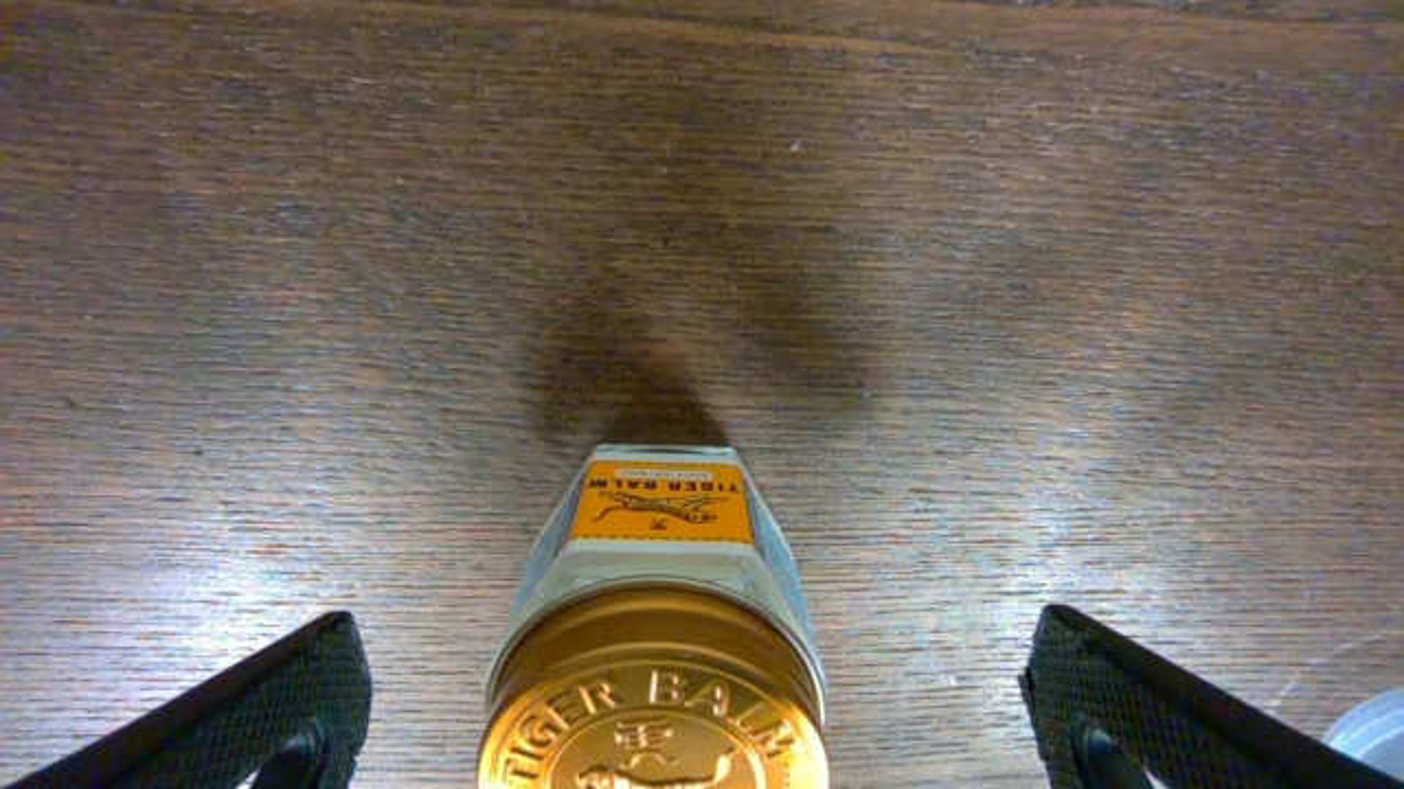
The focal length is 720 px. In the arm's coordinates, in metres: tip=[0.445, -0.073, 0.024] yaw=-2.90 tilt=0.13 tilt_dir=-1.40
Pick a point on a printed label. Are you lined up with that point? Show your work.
Printed label: pixel (650, 500)
Spot straight below the gripper: (696, 648)
Gap right in the picture ≈ -0.007 m
Gap up in the picture ≈ 0.017 m
Picture right, in the arm's axes = (cos(yaw), sin(yaw)) = (cos(-2.90), sin(-2.90)) = (-0.971, -0.239)
Picture up, in the arm's axes = (-sin(yaw), cos(yaw)) = (0.239, -0.971)
Move = gap right × picture right + gap up × picture up = -0.007 × (-0.971, -0.239) + 0.017 × (0.239, -0.971) = (0.011, -0.015) m
New position = tip + move = (0.445, -0.073) + (0.011, -0.015) = (0.456, -0.088) m
Distance to move = √(0.011² + (-0.015)²) = 0.019 m
Lined up (within 0.02 m)? 0.019 < 0.02, so yes
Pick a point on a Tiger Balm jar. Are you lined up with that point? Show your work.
Tiger Balm jar: pixel (654, 680)
Spot straight below the gripper: (696, 648)
Gap right in the picture ≈ -0.004 m
Gap up in the picture ≈ 0.011 m (as if seen from straight overhead; perspective puts the point's pixel below the landing spot)
Picture right, in the arm's axes = (cos(yaw), sin(yaw)) = (cos(-2.90), sin(-2.90)) = (-0.971, -0.239)
Picture up, in the arm's axes = (-sin(yaw), cos(yaw)) = (0.239, -0.971)
Move = gap right × picture right + gap up × picture up = -0.004 × (-0.971, -0.239) + 0.011 × (0.239, -0.971) = (0.007, -0.010) m
New position = tip + move = (0.445, -0.073) + (0.007, -0.010) = (0.452, -0.083) m
Distance to move = √(0.007² + (-0.010)²) = 0.012 m
Lined up (within 0.02 m)? 0.012 < 0.02, so yes
